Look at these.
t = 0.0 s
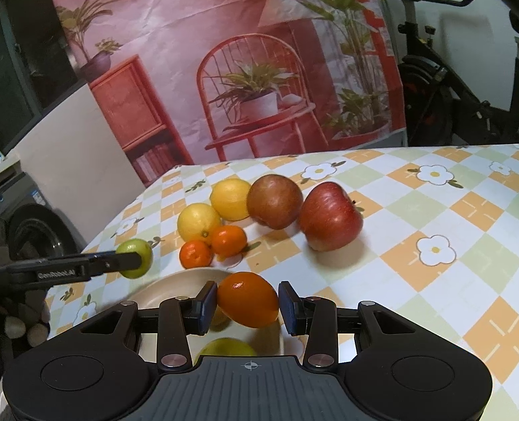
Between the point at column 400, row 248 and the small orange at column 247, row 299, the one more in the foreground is the small orange at column 247, row 299.
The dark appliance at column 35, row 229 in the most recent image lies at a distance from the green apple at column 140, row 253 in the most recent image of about 1.187 m.
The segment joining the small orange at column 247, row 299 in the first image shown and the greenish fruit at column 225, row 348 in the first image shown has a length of 0.041 m.
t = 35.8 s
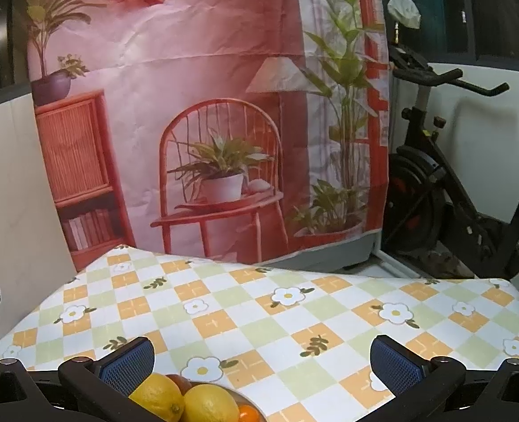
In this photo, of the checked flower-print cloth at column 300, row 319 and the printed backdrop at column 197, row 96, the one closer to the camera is the checked flower-print cloth.
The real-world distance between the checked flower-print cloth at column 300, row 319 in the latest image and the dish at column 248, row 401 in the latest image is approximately 0.189 m.
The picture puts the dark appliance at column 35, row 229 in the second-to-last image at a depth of 0.880 m.
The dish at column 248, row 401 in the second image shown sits 0.316 m from the camera.
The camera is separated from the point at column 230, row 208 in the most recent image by 1.110 m.
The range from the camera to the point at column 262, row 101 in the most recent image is 1.043 m.
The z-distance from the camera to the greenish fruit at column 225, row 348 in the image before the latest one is 0.138 m.
